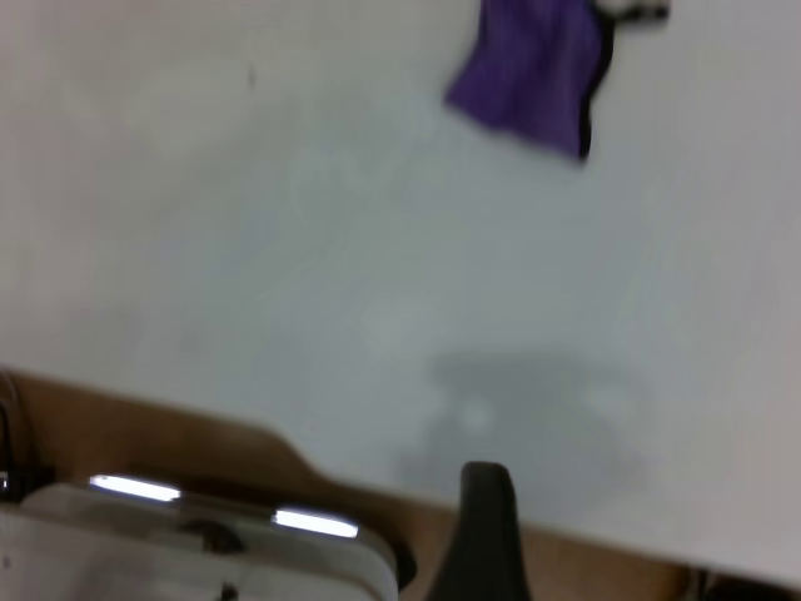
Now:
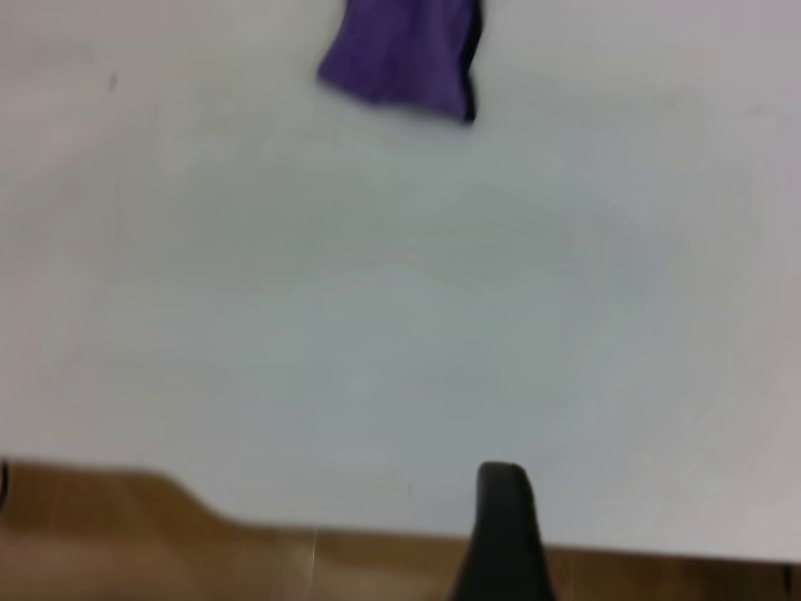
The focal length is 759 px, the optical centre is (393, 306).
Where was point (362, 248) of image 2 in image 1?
[462, 272]
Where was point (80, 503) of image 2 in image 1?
hidden
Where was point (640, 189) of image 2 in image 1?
[730, 250]
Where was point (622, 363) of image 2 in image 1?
[677, 411]
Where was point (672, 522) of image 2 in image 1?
[690, 551]
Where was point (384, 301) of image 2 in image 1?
[476, 324]
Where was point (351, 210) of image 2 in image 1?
[457, 235]
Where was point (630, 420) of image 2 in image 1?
[673, 461]
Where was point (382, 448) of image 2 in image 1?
[456, 453]
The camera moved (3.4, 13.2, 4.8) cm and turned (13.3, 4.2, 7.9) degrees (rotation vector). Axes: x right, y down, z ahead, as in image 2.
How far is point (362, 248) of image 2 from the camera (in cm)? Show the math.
Match in image 1: (462, 272)
Lens distortion: small
Without the rotation = (462, 272) rotated by (-13.3, -4.2, -7.9) degrees = (414, 444)
Parallax in y = 444 - 248 = 196 px
Pixels from centre = 444 - 306 = 138 px
Depth = (focal length * move down - pixels from centre * move ahead) / parallax = (759 * 13.2 - 138 * 4.8) / 196 = (10018.8 - 662.4) / 196 = 9356.4 / 196 = 47.7 cm
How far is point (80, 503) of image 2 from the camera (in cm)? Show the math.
Match in image 1: hidden, so can't triangulate
Depth ~ 72.6 cm
